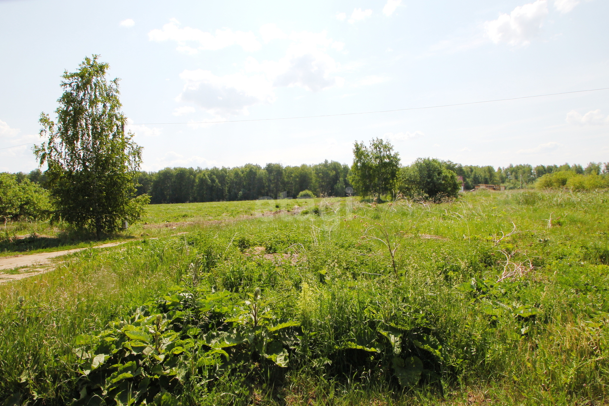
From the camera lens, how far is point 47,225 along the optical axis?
14602 millimetres

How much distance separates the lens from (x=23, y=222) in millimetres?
15273

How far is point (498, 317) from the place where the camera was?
368cm

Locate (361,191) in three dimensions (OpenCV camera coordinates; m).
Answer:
(6.19, -1.29, 31.02)

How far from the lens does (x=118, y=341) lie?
276 cm

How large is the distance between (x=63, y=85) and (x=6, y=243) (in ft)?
22.8

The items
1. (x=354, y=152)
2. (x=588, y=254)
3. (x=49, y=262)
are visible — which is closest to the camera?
(x=588, y=254)

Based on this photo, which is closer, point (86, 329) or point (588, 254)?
point (86, 329)

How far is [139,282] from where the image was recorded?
4.84 meters

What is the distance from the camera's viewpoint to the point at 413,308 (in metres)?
3.29

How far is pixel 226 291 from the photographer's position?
369cm

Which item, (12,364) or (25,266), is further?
(25,266)

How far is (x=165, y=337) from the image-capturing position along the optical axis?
290cm

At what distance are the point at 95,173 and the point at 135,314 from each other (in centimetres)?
1230

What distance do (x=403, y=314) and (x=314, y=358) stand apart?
3.61ft

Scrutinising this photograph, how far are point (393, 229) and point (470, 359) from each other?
6097 mm

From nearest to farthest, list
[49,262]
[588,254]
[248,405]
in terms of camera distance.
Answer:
[248,405] → [588,254] → [49,262]

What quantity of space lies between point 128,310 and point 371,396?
9.76 feet

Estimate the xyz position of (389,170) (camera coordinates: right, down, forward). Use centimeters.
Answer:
(896, -340, 3016)

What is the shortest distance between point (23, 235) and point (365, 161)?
86.7 ft

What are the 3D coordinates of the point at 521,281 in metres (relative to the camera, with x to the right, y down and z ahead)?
(3.63, 1.30, 4.77)

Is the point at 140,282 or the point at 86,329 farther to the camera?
the point at 140,282

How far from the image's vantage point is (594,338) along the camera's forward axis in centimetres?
315
